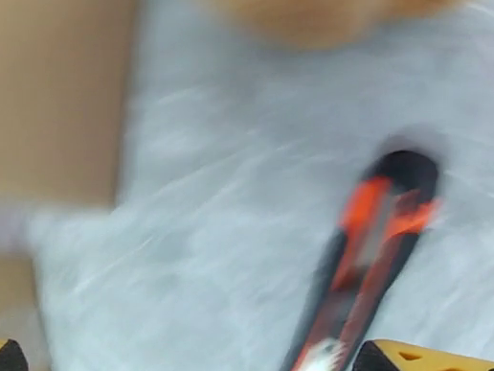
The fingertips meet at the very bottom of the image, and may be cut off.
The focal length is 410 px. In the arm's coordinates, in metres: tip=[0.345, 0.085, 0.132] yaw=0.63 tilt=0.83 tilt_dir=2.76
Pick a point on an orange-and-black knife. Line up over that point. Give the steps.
Orange-and-black knife: pixel (357, 277)
Spot straight below the gripper: (311, 301)
Gap right in the picture ≈ 0.026 m
Gap up in the picture ≈ 0.013 m
Picture right, in the arm's axes = (cos(yaw), sin(yaw)) = (cos(0.63), sin(0.63)) = (0.808, 0.589)
Picture up, in the arm's axes = (-sin(yaw), cos(yaw)) = (-0.589, 0.808)
Move = gap right * picture right + gap up * picture up = 0.026 * (0.808, 0.589) + 0.013 * (-0.589, 0.808) = (0.013, 0.026) m
New position = tip + move = (0.345, 0.085) + (0.013, 0.026) = (0.358, 0.111) m
Distance to move = sqrt(0.013^2 + 0.026^2) = 0.029 m
Already lined up (within 0.02 m)? 0.029 >= 0.02, so no
